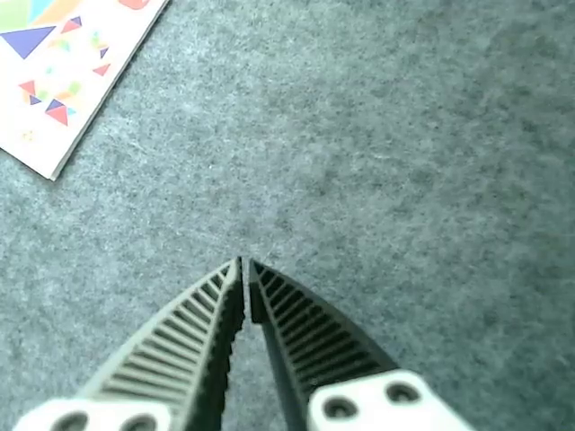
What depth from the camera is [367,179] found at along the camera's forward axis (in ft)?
0.42

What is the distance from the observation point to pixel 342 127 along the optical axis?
0.433 feet

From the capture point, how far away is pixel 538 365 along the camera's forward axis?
11.6cm

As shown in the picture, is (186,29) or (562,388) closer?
(562,388)

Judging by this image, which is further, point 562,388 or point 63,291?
point 63,291

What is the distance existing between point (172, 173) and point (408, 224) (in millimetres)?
77

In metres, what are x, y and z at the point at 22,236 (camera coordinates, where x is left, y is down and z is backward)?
(0.087, 0.009, -0.139)

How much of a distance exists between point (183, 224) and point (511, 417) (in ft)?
0.37

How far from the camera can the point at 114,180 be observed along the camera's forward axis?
137 mm

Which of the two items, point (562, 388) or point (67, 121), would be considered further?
point (67, 121)

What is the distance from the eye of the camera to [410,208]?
127 millimetres

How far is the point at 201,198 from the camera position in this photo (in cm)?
13.3

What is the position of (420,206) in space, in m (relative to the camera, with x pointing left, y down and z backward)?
(-0.044, -0.001, -0.127)

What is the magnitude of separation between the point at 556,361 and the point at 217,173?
114mm

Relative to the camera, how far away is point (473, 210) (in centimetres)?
12.5

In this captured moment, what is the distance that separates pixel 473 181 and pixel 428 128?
2.1 cm

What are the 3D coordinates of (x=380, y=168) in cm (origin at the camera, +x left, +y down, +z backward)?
(-3.2, -1.3, -13.0)

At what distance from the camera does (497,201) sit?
12.4 centimetres

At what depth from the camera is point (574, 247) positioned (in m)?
0.12

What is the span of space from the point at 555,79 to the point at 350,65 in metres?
0.06

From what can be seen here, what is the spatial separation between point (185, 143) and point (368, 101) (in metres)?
0.06
